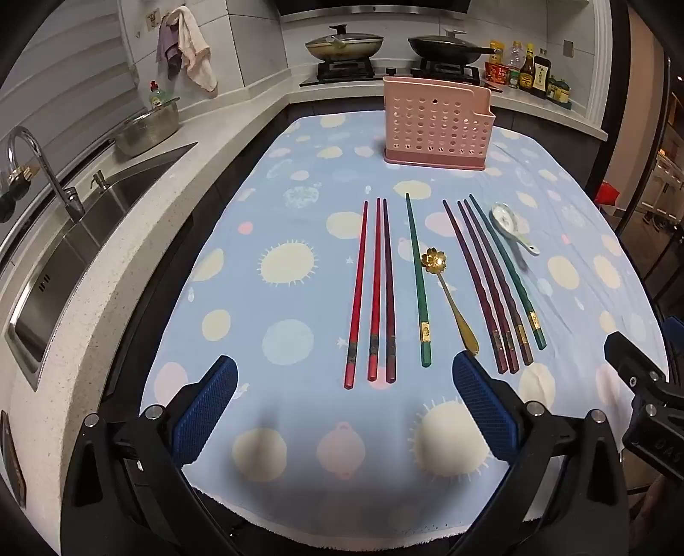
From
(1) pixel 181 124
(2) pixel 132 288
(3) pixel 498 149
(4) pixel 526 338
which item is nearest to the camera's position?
(4) pixel 526 338

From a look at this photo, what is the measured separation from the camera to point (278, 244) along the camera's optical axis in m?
0.307

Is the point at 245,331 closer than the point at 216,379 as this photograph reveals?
No

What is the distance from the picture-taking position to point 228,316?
0.813 ft

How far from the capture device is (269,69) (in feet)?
2.736

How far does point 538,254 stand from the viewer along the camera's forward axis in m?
0.236

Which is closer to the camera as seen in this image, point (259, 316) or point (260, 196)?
point (259, 316)

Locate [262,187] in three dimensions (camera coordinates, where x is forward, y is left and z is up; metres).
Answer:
(0.393, 0.129, 0.146)

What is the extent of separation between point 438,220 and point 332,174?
18.6 centimetres

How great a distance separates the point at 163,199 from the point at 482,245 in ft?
1.440

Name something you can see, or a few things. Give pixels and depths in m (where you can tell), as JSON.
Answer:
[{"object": "gold flower spoon", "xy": [449, 291], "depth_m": 0.245}, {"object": "blue dotted tablecloth", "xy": [299, 491], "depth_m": 0.144}, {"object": "steel pot", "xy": [147, 128], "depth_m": 0.528}, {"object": "white ceramic spoon", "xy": [511, 226], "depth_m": 0.292}, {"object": "pink perforated utensil holder", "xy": [435, 124], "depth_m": 0.344}, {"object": "sink", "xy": [77, 239]}]

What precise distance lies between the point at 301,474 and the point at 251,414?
6.4 centimetres

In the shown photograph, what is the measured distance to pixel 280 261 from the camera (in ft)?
0.952

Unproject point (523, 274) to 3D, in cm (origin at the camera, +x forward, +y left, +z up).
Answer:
(24.7, -20.4, 0.3)

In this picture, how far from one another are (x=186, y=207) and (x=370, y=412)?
14.27 inches

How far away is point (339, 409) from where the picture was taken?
7.30 inches

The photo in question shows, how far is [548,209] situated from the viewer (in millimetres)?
317

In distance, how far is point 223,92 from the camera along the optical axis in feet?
2.244
